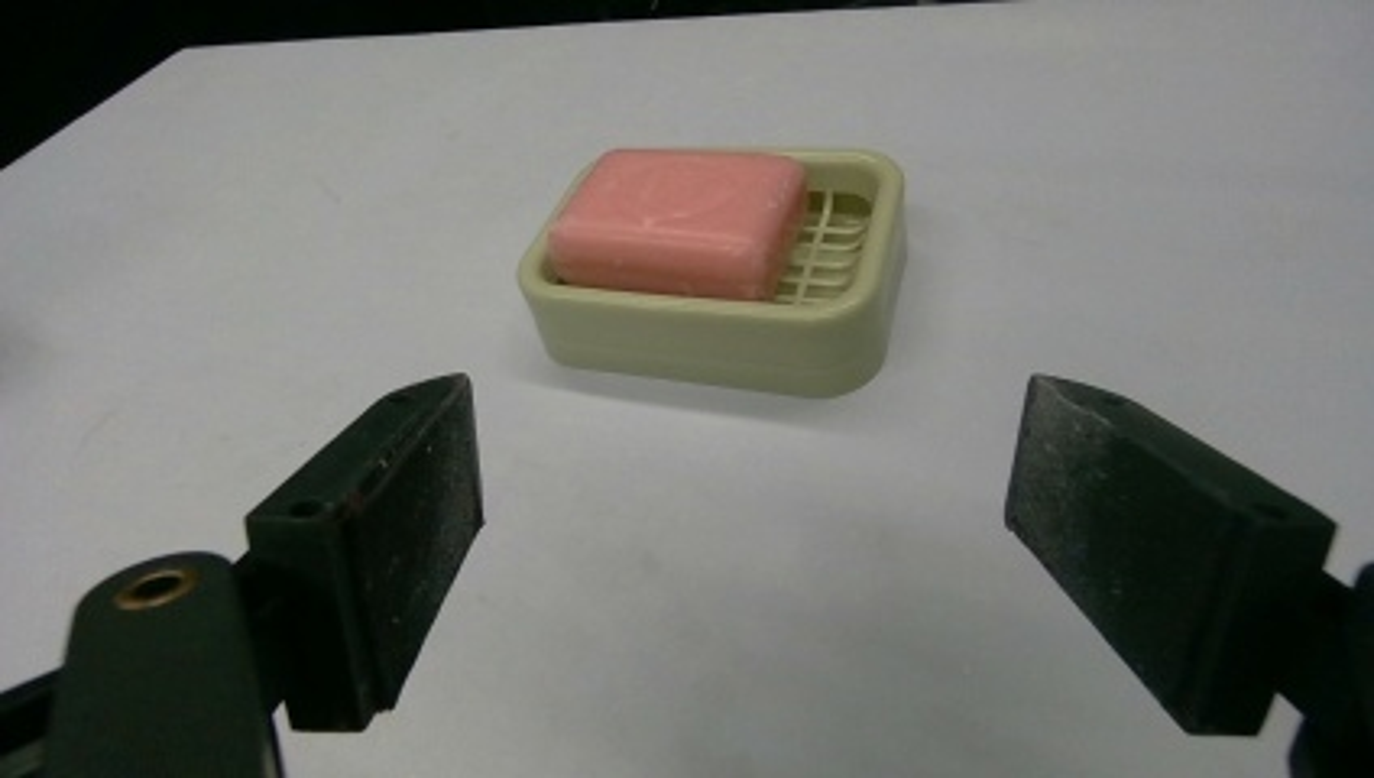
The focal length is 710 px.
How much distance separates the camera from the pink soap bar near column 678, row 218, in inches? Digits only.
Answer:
9
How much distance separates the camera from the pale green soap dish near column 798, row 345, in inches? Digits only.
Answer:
8
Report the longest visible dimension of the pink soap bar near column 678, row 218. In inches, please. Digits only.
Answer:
3
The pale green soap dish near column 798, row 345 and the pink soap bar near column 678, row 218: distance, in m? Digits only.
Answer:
0.05
